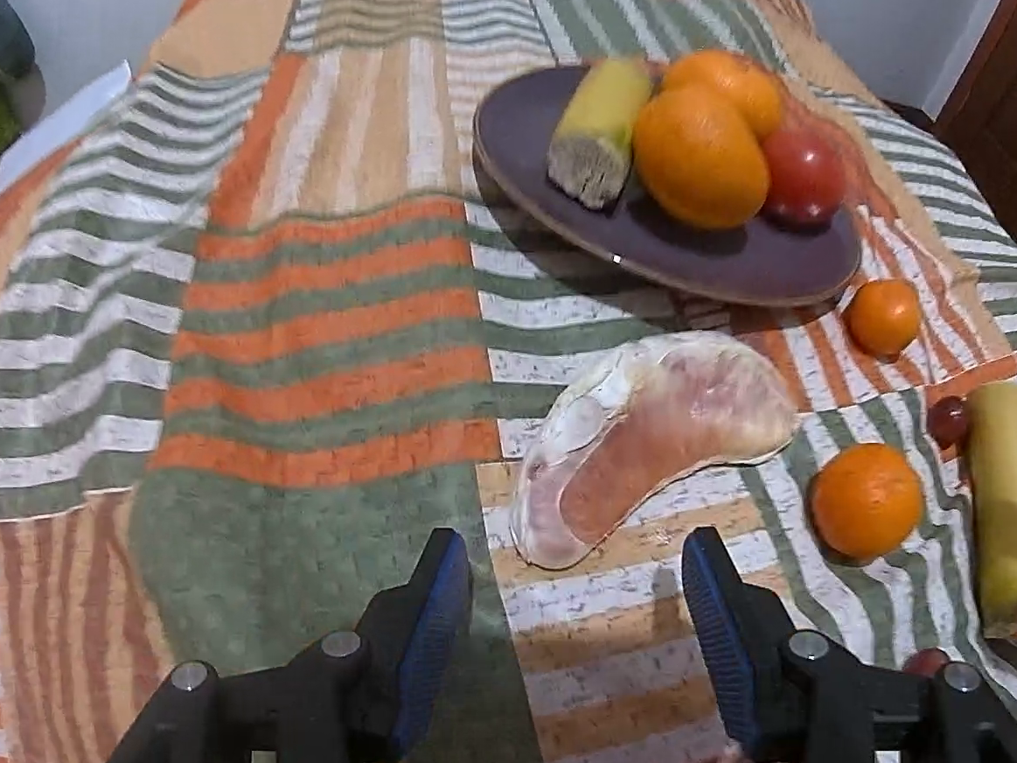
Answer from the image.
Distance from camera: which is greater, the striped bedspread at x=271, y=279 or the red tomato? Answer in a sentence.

Comparing the red tomato and the striped bedspread, the more distant object is the red tomato.

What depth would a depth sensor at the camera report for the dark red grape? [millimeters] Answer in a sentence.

The dark red grape lies at roughly 191 millimeters from the camera.

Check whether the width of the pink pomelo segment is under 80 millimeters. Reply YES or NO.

YES

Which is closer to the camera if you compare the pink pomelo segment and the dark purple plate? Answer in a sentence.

Comparing the pink pomelo segment and the dark purple plate, the smaller distance from the camera belongs to the pink pomelo segment.

